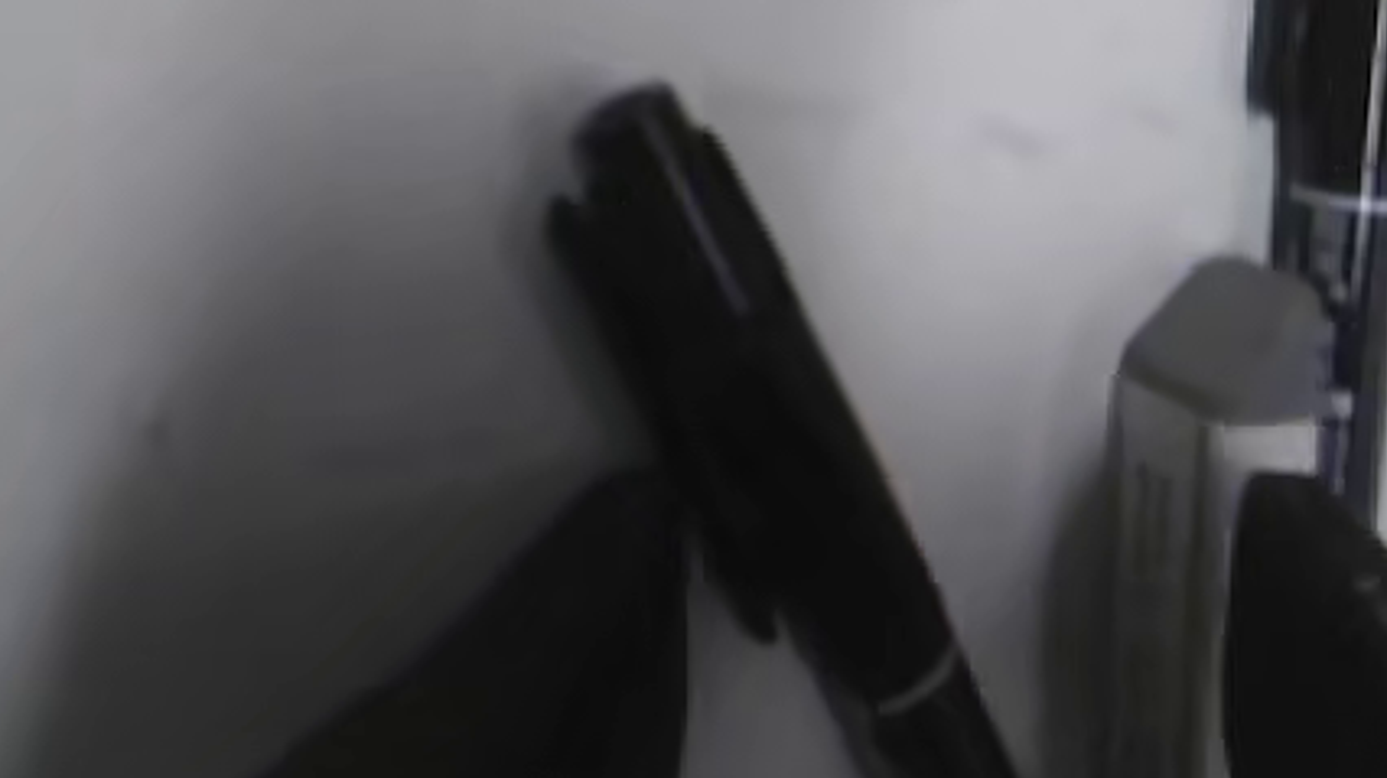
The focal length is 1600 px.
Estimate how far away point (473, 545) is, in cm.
11.6
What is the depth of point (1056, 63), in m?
0.130
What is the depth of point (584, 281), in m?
0.114
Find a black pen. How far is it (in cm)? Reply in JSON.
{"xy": [662, 242], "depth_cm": 11.0}
